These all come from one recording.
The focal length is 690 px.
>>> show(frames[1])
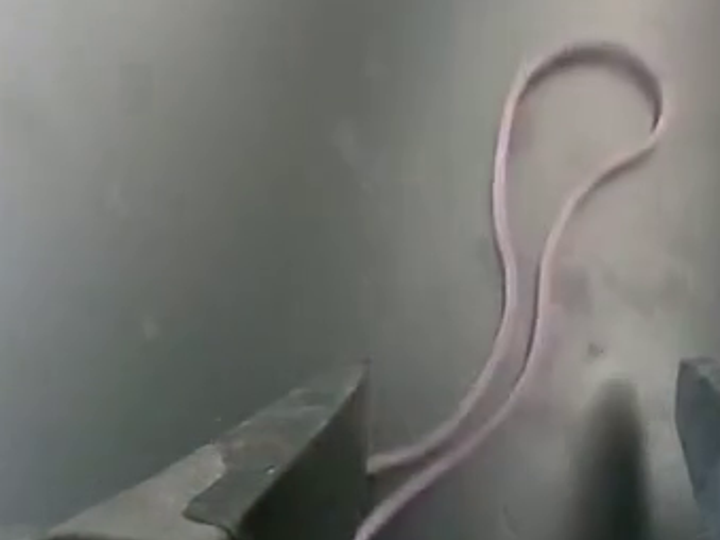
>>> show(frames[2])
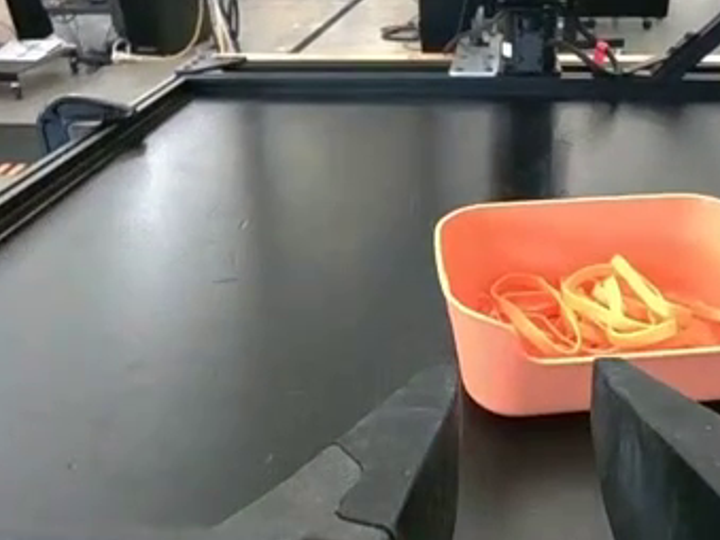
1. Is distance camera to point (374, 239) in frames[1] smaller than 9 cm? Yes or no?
no
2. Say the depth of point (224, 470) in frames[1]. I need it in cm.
The z-distance from the camera to point (224, 470) in frames[1] is 7.1 cm.
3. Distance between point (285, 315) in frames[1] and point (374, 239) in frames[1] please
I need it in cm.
Going straight from point (285, 315) in frames[1] to point (374, 239) in frames[1] covers 2.2 cm.
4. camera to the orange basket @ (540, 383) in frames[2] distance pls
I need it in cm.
The distance between the lens and the orange basket @ (540, 383) in frames[2] is 27.2 cm.
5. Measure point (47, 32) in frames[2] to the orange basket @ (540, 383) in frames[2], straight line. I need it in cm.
A straight line from point (47, 32) in frames[2] to the orange basket @ (540, 383) in frames[2] would be 462.4 cm long.
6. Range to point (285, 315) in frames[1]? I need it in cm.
The distance from the camera to point (285, 315) in frames[1] is 12.8 cm.
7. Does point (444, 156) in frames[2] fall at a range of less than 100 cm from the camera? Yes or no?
yes
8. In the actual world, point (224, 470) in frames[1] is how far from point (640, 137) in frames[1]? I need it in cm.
Going straight from point (224, 470) in frames[1] to point (640, 137) in frames[1] covers 10.6 cm.
